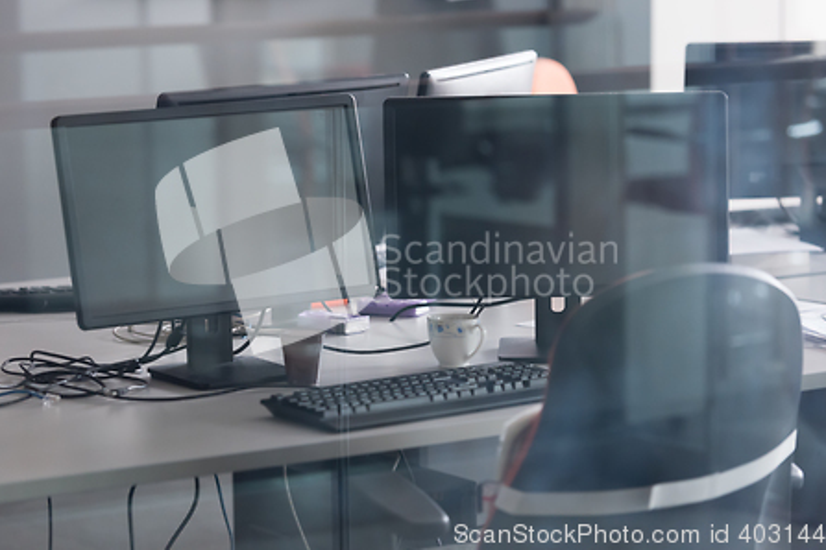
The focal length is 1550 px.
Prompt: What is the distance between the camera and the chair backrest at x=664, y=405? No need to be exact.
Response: 184 cm

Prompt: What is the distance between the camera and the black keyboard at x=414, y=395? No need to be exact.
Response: 212 cm

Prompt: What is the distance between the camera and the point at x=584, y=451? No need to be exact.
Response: 184 cm

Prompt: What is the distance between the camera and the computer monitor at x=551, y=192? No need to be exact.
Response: 238 cm

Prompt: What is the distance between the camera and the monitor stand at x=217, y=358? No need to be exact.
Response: 236 cm

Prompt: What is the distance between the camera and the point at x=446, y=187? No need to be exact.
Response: 241 cm

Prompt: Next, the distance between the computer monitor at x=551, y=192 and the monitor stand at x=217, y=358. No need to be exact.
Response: 57 cm

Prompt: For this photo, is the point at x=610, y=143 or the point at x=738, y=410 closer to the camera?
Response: the point at x=738, y=410

